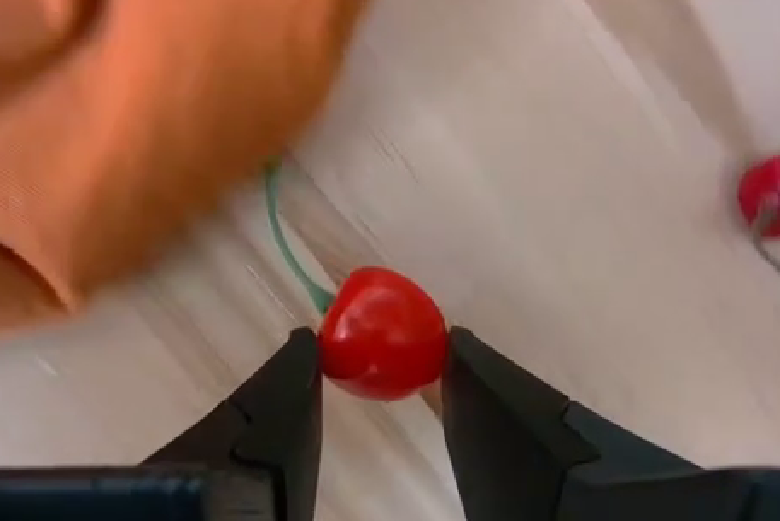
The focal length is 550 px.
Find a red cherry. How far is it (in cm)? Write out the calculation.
Location: (384, 333)
Edges: (357, 393), (417, 284)
Size in pixels = √((417 − 357)² + (393 − 284)²) = 124 px
Actual size ≈ 2.3 cm
Distance from the camera = focal length × actual size / size in pixels = 550 × 2.3 / 124 = 10.2 cm
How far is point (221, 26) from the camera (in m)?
0.10
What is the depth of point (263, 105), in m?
0.10
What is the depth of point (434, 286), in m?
0.13
